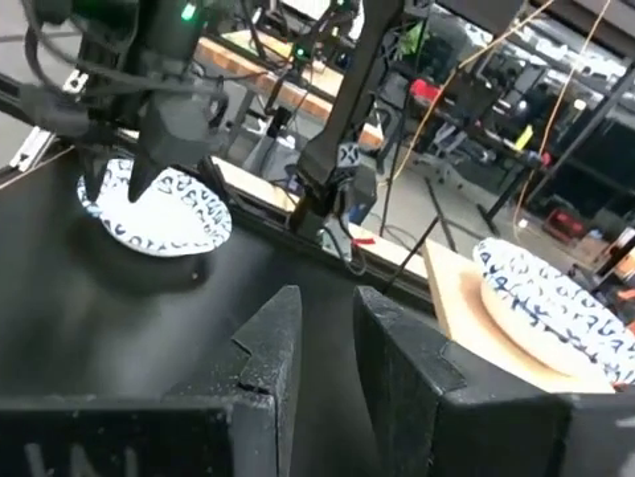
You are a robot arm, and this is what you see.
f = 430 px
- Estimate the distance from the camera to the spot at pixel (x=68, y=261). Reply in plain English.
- The depth at the spot at pixel (x=68, y=261) is 42.3cm.
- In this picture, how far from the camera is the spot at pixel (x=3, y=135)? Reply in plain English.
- In this image, the depth of the spot at pixel (x=3, y=135) is roughly 192.5cm.
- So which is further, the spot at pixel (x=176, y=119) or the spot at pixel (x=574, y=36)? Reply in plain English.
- Of the spot at pixel (x=176, y=119) and the spot at pixel (x=574, y=36), the one sitting further away is the spot at pixel (x=574, y=36).
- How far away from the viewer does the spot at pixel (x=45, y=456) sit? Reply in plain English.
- The estimated depth of the spot at pixel (x=45, y=456) from the camera is 3.3cm.
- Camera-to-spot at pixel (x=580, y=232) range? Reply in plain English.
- The spot at pixel (x=580, y=232) lies at roughly 466.9cm from the camera.
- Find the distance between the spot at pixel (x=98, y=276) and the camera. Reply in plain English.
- The range from the camera to the spot at pixel (x=98, y=276) is 42.8cm.
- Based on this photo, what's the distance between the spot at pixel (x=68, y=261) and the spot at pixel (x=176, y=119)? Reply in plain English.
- From the spot at pixel (x=68, y=261) to the spot at pixel (x=176, y=119) it is 20.1cm.
